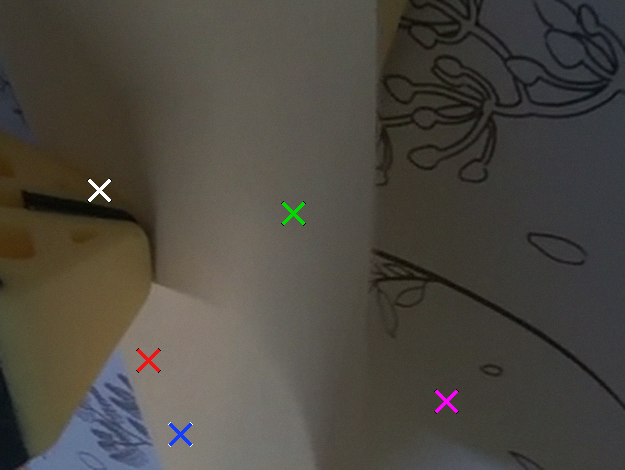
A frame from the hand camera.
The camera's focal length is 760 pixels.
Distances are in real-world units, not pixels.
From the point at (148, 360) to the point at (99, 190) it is 3.5 centimetres.
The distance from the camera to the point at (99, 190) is 13.8 centimetres.
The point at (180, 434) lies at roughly 14.9 centimetres from the camera.
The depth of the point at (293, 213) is 10.9 centimetres.
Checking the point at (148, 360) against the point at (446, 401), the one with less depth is the point at (446, 401).
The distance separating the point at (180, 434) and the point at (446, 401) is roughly 6.3 centimetres.
